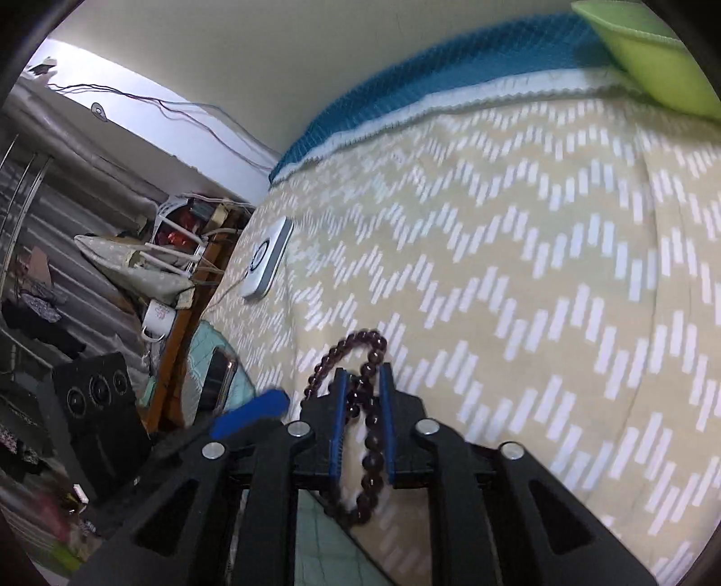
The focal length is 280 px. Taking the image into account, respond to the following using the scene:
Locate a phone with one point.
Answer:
(219, 379)

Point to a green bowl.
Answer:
(654, 68)

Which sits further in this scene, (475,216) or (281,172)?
(281,172)

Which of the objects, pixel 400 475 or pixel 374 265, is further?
pixel 374 265

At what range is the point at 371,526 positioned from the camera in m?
0.092

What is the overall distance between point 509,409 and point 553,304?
40 mm

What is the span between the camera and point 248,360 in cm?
24.0

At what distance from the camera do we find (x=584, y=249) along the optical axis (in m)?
0.078

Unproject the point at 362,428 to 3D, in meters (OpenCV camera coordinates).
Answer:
(0.000, 0.058, 0.120)

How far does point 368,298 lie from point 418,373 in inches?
2.21

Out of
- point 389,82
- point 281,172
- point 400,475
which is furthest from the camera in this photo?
point 281,172

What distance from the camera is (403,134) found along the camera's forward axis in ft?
0.680

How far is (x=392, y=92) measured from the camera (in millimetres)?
284

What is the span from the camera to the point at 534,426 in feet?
0.233

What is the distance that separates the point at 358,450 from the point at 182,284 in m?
0.638

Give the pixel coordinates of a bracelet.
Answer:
(356,338)

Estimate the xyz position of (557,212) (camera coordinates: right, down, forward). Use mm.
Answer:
(82, -39, 90)

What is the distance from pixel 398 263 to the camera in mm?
148

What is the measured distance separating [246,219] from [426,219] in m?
0.589

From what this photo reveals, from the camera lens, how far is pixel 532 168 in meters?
0.106
